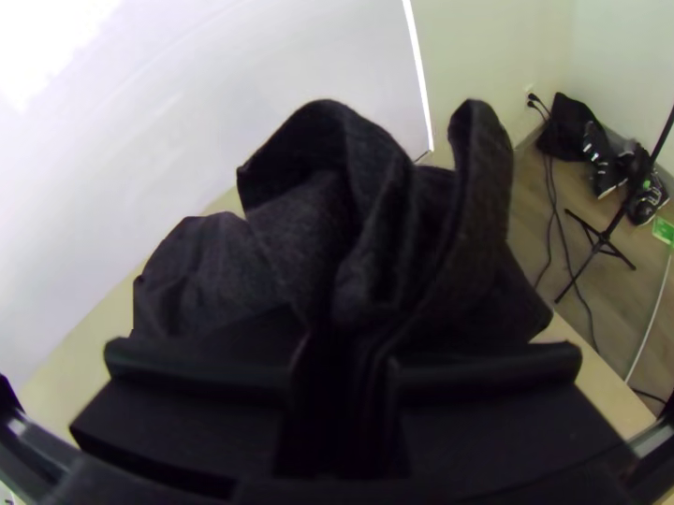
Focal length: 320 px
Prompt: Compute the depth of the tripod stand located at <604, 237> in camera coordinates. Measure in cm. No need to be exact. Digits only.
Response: 85

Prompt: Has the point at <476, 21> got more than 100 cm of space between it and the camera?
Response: no

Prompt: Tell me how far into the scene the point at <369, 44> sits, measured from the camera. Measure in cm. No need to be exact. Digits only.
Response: 53

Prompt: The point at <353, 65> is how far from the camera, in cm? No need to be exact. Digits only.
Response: 55

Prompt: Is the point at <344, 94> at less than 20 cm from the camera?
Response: no

